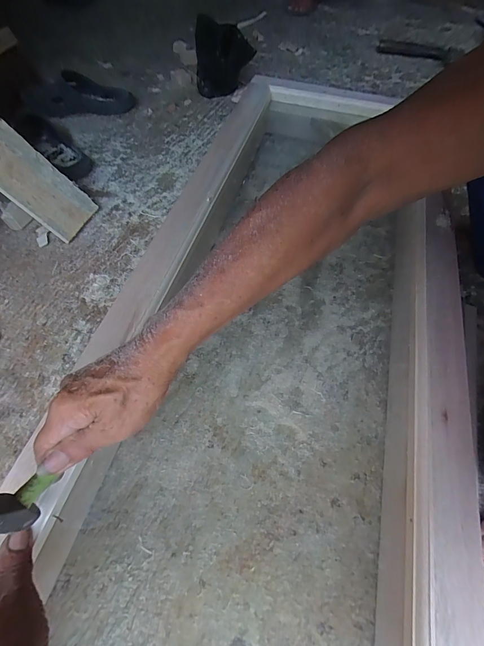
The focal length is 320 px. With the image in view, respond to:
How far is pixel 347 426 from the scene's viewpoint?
44.4 cm

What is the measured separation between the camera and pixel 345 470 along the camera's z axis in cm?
41.5

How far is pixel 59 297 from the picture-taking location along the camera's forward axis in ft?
1.802

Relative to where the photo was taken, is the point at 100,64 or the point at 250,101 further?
the point at 100,64

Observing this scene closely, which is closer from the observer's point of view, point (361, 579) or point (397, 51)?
point (361, 579)

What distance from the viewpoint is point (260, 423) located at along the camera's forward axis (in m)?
0.443

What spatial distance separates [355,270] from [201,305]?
16.66 inches

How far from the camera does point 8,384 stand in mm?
466

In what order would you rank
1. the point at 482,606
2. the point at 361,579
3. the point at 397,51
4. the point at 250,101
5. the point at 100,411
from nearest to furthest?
the point at 100,411, the point at 482,606, the point at 361,579, the point at 250,101, the point at 397,51

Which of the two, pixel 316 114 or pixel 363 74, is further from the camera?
pixel 363 74

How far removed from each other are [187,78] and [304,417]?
1.015m

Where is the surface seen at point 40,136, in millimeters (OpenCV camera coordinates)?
(-473, -436, 745)

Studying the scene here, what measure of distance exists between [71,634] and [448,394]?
0.473 metres

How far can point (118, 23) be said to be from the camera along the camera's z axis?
1.054 metres

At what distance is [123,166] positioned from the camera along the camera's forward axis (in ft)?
2.399

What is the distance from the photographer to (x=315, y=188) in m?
0.237

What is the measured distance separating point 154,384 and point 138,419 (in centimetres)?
3.0

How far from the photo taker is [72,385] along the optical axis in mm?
247

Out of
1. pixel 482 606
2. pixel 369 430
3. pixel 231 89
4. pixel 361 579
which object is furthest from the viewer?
pixel 231 89

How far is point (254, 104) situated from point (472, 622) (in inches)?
34.42

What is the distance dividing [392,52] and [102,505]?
1548mm

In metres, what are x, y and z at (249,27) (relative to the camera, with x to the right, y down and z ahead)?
(0.026, -0.991, 1.066)

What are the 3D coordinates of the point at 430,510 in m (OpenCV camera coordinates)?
(0.175, 0.174, 0.295)
